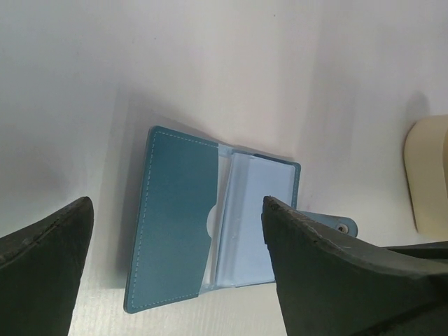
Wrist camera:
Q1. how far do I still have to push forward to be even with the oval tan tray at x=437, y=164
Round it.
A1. 0.16 metres along the approach axis.

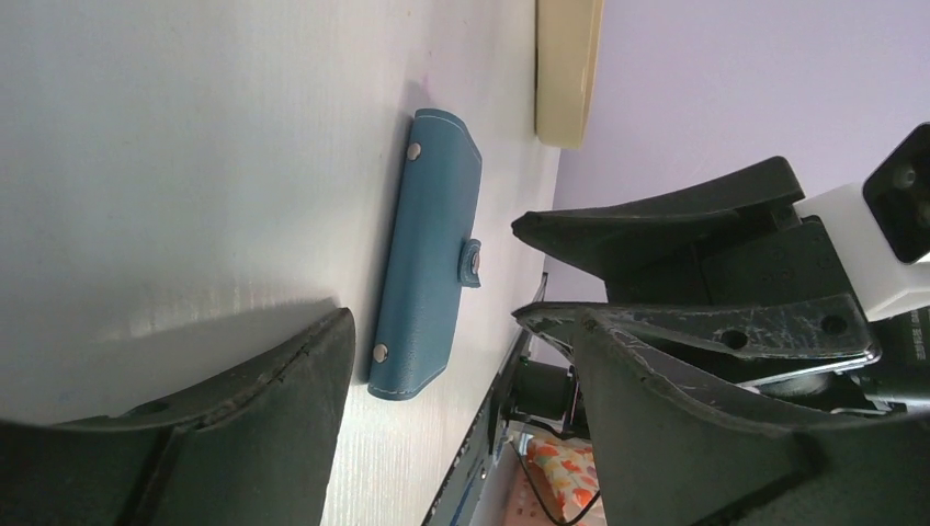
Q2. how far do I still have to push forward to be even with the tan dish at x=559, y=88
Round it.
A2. 0.29 metres along the approach axis.

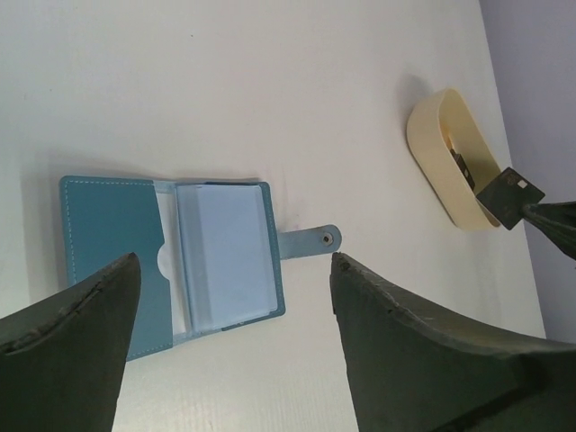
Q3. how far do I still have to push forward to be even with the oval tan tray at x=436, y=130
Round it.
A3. 0.27 metres along the approach axis.

